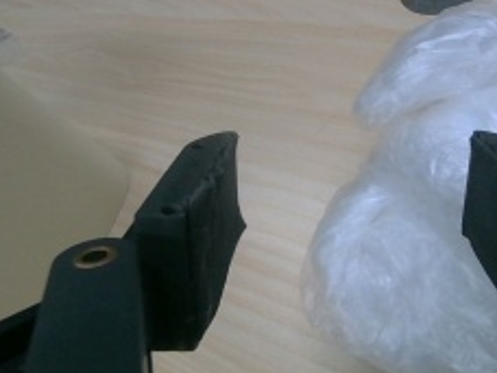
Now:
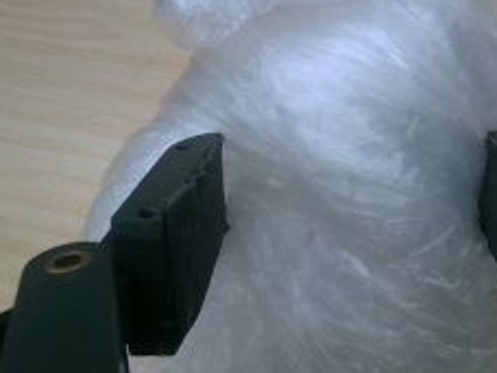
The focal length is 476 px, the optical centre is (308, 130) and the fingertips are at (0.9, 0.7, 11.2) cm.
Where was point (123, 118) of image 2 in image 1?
[313, 162]
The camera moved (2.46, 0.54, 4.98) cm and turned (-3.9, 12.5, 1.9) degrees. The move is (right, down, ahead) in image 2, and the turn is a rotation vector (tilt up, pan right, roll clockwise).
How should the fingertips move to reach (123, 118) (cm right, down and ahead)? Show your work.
In image 1: (313, 162)
Lens distortion: small
Corrected for the turn = (313, 162) rotated by (3.9, -12.5, -1.9) degrees = (208, 131)
Shift in x = 208 - 123 = 85 px
Pixels from centre = 208 - 308 = -100 px
Depth = (focal length * move right - pixels from centre * move ahead) / shift = (476 * 2.46 - (-100) * 4.98) / 85 = (1170.96 - (-498)) / 85 = 1668.96 / 85 = 19.6 cm
Right of the camera = (x - centre x) * depth / focal length = (123 - 308) * 19.6 / 476 = -7.6 cm
Down from the camera = (y - centre y) * depth / focal length = (118 - 130) * 19.6 / 476 = -0.5 cm
Offset = (right, down, depth) - fingertips = (-7.6, -0.5, 19.6) - (0.9, 0.7, 11.2) = (-8.5, -1.2, 8.4) cm
Between the fingers? no
